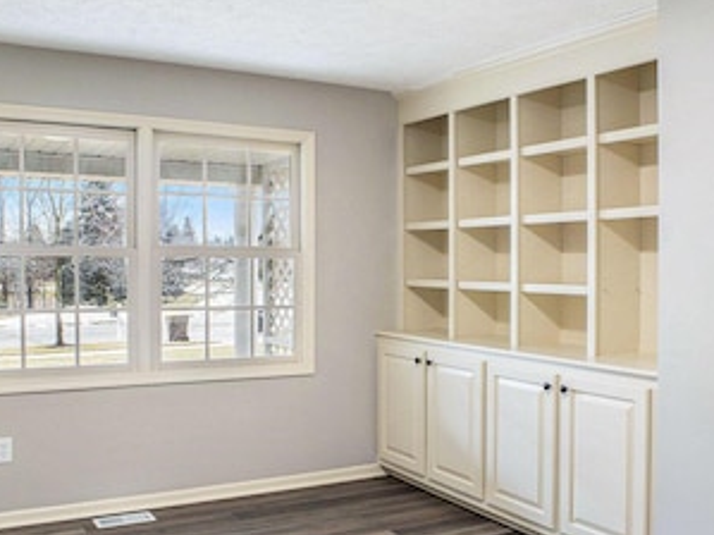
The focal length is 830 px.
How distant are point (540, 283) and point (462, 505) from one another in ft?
4.19

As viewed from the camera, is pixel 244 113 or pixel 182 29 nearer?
pixel 182 29

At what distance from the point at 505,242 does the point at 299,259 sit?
1.23 metres

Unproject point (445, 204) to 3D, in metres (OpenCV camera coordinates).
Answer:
(0.57, -0.41, 5.35)

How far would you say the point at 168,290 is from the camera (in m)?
4.60

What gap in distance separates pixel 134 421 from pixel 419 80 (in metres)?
2.48

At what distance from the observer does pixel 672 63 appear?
125 inches

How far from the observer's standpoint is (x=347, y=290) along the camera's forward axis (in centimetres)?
506

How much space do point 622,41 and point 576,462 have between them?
6.11 ft

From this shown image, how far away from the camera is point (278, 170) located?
16.2 feet

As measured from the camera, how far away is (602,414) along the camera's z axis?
354 centimetres

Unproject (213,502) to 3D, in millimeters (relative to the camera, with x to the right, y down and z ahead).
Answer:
(-774, 1271, 4510)

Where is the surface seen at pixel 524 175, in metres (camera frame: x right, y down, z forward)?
(0.86, -0.48, 4.30)

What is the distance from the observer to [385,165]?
5.19 meters

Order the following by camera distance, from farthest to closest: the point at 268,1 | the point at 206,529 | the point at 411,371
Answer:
the point at 411,371, the point at 206,529, the point at 268,1

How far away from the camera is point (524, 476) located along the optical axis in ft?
13.2

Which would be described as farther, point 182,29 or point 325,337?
point 325,337

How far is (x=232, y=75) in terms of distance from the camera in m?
4.67

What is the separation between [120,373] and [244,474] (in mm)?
903

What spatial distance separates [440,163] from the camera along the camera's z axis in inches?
196

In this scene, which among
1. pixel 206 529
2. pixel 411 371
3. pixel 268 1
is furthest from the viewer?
pixel 411 371

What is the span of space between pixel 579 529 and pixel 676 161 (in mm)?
1662

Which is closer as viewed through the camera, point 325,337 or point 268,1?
point 268,1
